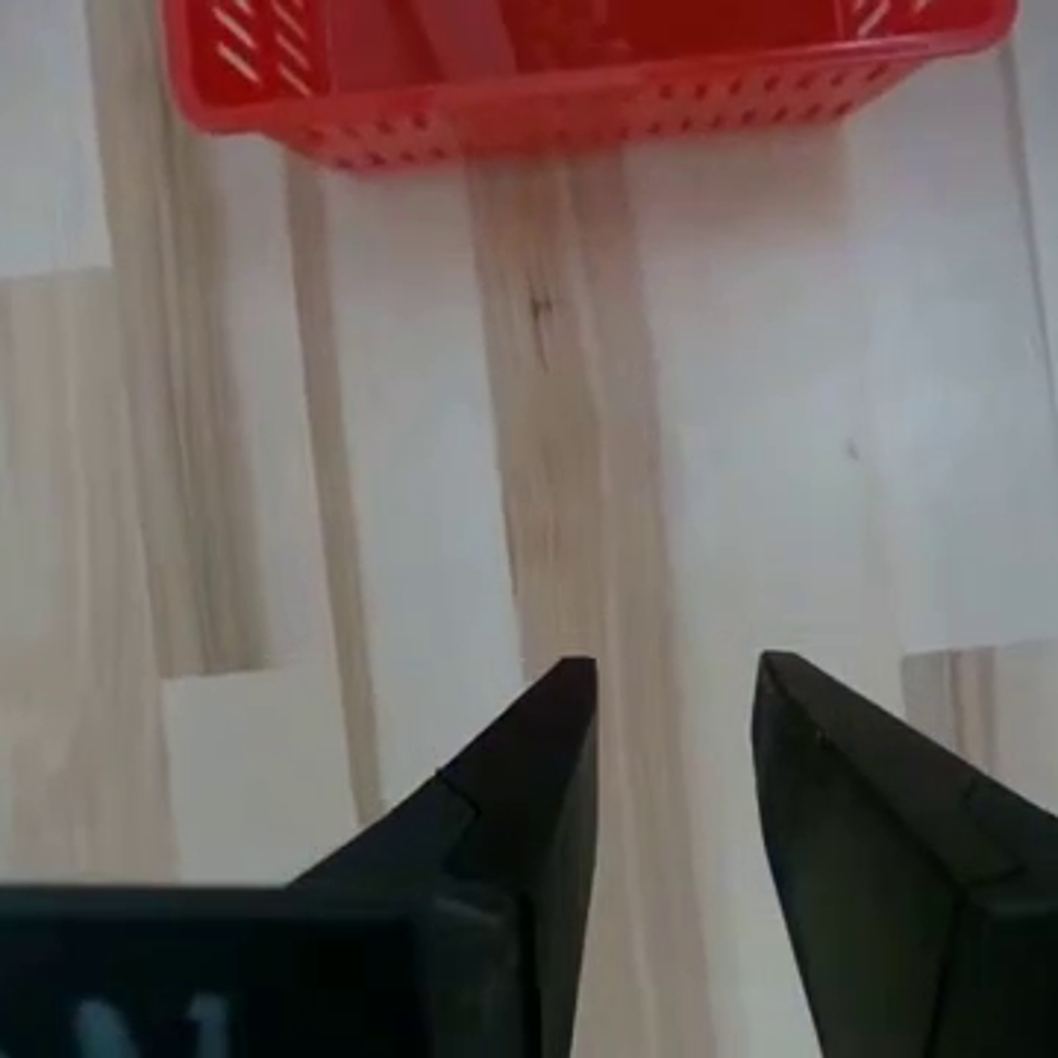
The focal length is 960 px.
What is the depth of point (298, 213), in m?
0.229
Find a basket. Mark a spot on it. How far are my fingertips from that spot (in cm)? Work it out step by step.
Where the fingertips would meet: at (676, 697), depth: about 10.9 cm
Basket: at (580, 77), depth: about 17.2 cm
Ahead = object depth - fingertip depth = 17.2 - 10.9 = 6.3 cm
Right of the fingertips: about -1.1 cm
Down from the fingertips: about -10.1 cm
Distance = sqrt(ahead^2 + right^2 + down^2) = sqrt(6.3^2 + (-1.1)^2 + (-10.1)^2) = 12.0 cm
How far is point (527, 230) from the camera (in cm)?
22.8
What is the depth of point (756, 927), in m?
0.226
